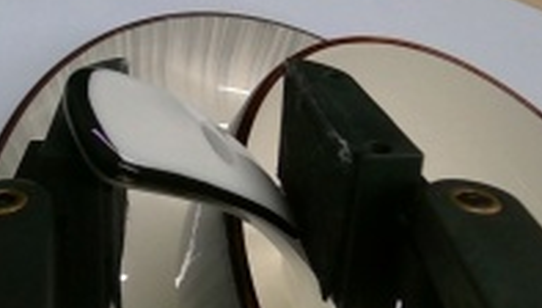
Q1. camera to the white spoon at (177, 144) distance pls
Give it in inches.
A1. 3.5

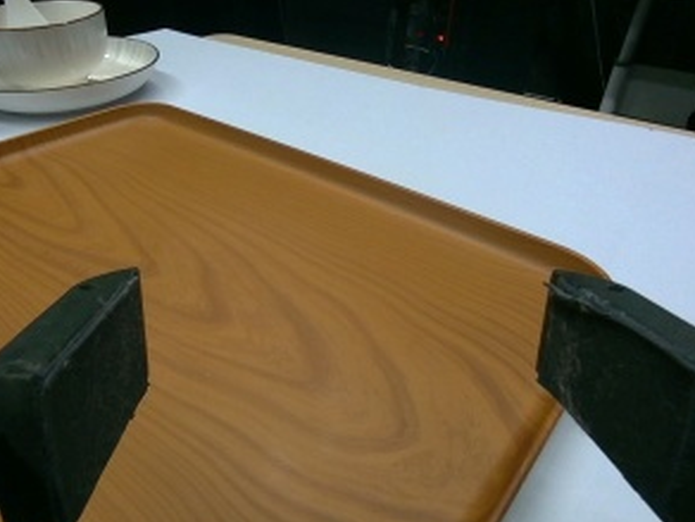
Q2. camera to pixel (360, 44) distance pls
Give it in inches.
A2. 64.2

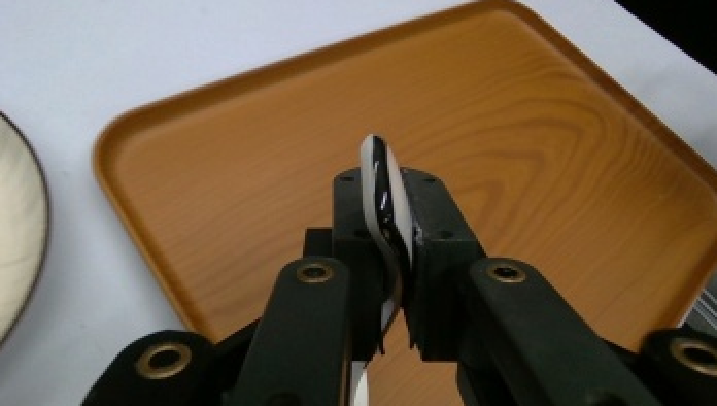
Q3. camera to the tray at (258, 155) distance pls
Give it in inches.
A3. 9.9

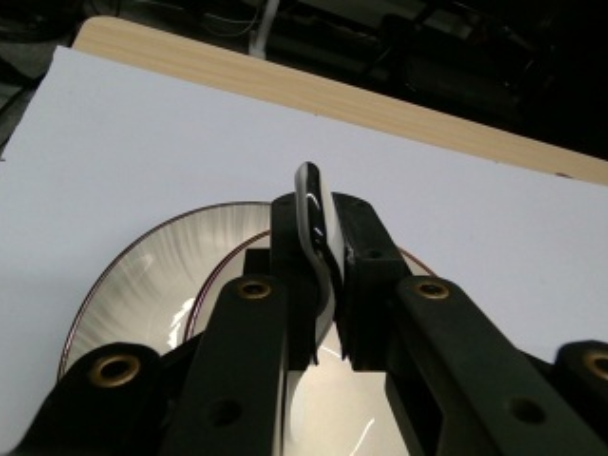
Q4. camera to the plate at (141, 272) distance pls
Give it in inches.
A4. 7.1

